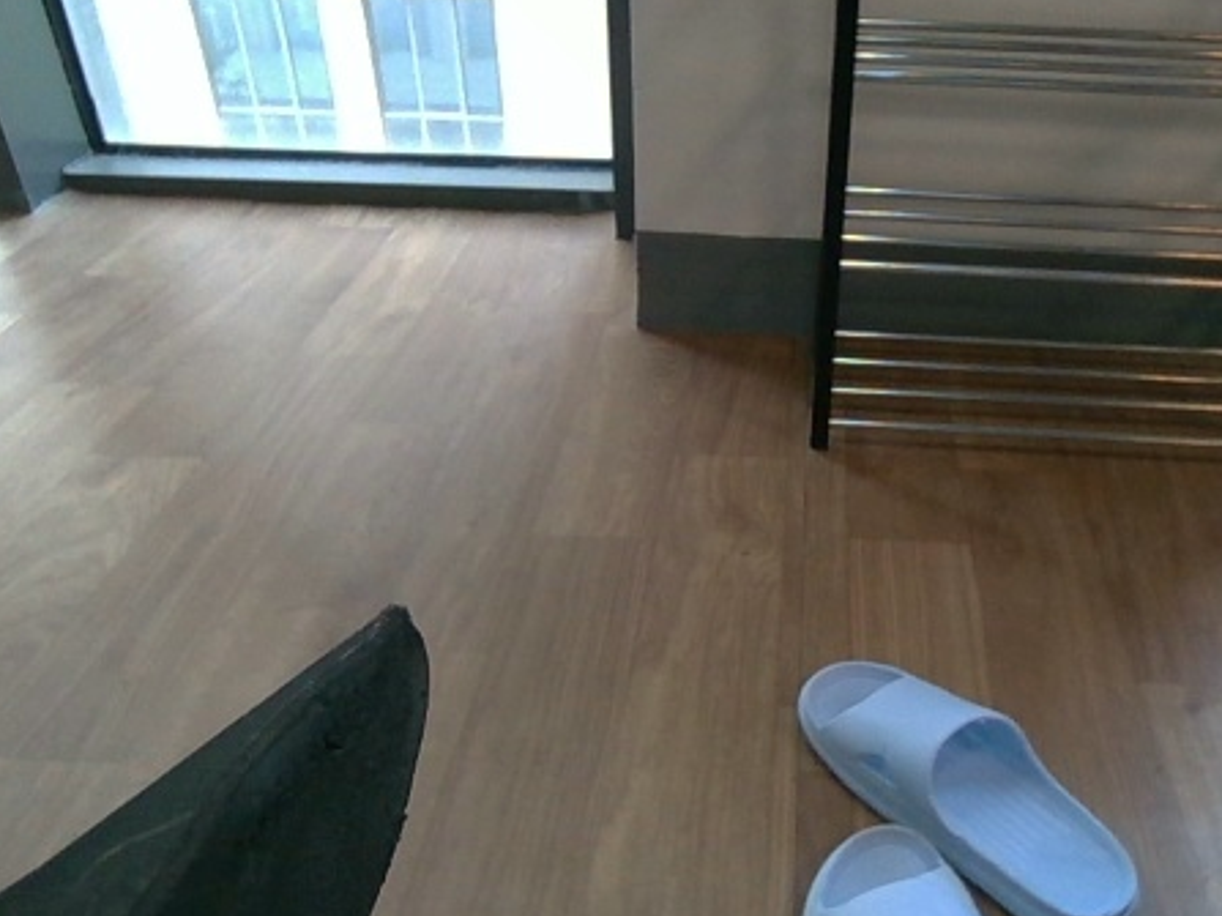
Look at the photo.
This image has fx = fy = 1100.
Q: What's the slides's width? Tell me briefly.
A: The span of the slides from edge to edge is 0.089 m.
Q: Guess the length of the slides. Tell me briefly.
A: The longest measurement of the slides is around 0.239 m.
